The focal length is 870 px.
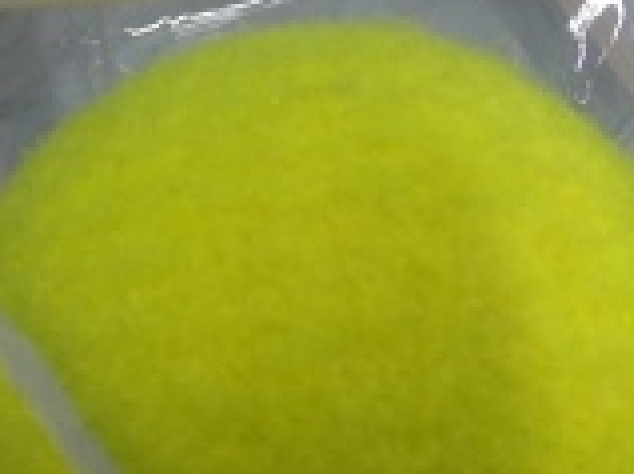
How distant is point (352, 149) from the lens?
6.7 cm

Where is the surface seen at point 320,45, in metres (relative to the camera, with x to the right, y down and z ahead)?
(0.000, -0.016, 0.077)

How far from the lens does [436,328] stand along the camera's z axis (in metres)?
0.061

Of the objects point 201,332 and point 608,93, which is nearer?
point 201,332

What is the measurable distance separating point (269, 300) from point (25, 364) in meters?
0.019

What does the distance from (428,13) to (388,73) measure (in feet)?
0.981

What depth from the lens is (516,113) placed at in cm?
7.4

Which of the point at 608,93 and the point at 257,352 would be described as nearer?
the point at 257,352

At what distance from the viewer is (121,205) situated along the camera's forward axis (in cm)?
6.5

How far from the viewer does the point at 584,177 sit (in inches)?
2.84

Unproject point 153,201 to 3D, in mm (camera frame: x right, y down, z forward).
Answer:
(-12, -3, 65)

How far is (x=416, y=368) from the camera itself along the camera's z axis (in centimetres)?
6.0

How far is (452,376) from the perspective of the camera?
61 millimetres

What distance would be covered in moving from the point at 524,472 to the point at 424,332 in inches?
0.47

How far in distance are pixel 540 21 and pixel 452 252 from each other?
1.045ft

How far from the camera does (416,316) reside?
0.061m

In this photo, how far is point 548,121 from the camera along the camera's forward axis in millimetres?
75

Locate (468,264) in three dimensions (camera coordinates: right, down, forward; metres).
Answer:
(0.011, 0.002, 0.064)

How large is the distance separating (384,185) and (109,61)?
301 millimetres
